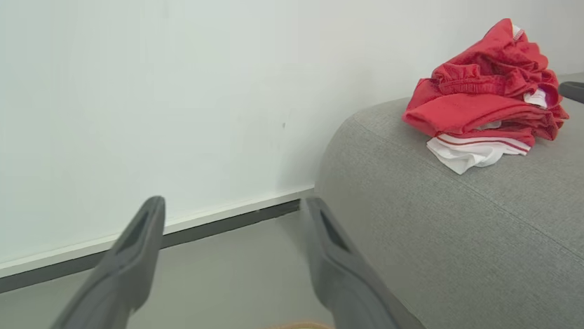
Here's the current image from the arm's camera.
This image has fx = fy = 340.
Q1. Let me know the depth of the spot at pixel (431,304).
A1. The distance from the camera to the spot at pixel (431,304) is 514 millimetres.

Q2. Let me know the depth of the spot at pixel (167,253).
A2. The distance from the camera to the spot at pixel (167,253) is 691 millimetres.

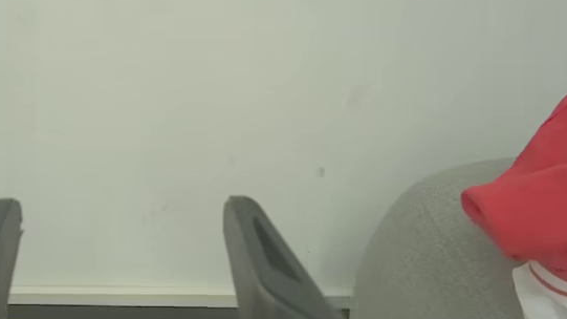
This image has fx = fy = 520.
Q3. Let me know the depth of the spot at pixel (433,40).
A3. The distance from the camera to the spot at pixel (433,40) is 580 millimetres.

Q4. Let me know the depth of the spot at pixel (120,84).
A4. The distance from the camera to the spot at pixel (120,84) is 564 millimetres.

